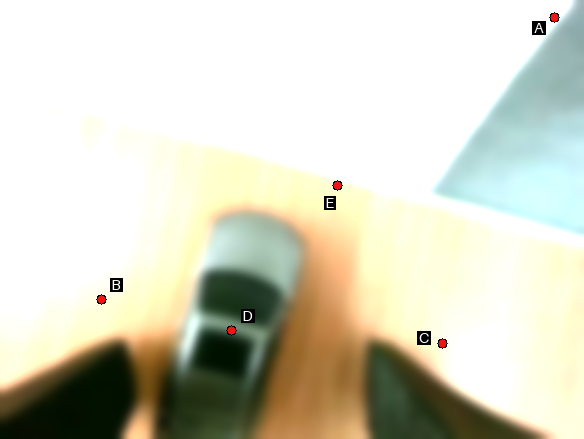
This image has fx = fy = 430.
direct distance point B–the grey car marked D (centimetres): 4
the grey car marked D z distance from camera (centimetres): 10
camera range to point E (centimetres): 11
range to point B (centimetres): 11
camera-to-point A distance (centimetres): 12
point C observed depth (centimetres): 11
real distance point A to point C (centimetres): 9
